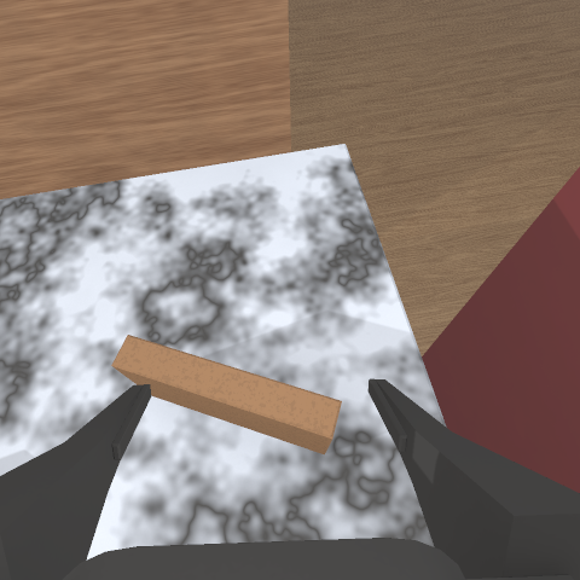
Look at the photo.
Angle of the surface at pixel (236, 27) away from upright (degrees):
0 deg
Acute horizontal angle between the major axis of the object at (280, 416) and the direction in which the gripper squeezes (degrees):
20 deg
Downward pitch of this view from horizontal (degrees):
62 deg
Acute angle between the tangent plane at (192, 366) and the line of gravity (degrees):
90 deg
